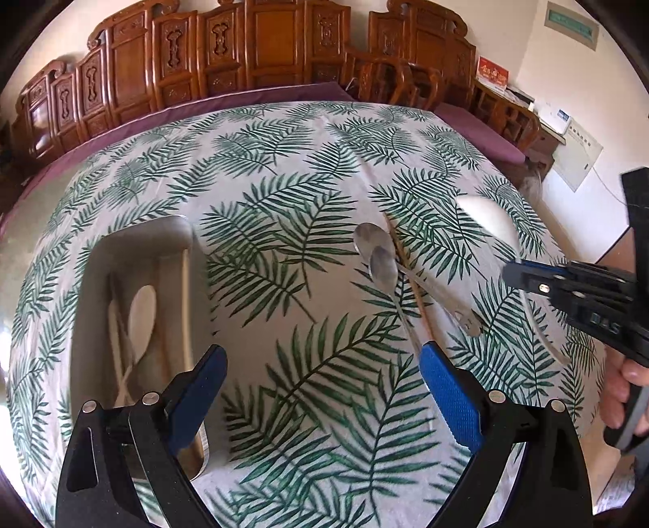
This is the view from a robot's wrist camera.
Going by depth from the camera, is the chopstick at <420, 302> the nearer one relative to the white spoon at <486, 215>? no
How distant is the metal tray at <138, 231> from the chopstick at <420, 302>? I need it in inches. 11.0 in
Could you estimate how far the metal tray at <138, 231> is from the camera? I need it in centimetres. 18.6 cm
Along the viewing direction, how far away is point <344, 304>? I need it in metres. 0.219 m
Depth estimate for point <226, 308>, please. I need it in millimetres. 207 mm
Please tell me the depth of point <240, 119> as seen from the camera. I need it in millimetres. 418 mm
